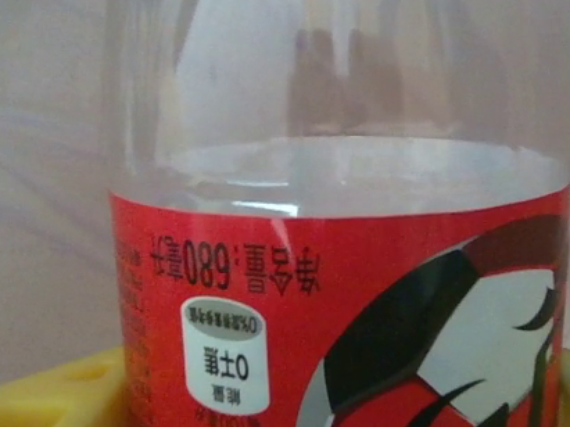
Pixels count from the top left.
The red-labelled bottle @ [340, 333] is the target. How far do I shift sideways and vertically to align in inches? Answer: Go 0.0 inches left and 1.3 inches up.
In this picture, how far from the camera is the red-labelled bottle @ [340, 333] in inches? Answer: Its depth is about 2.2 inches.
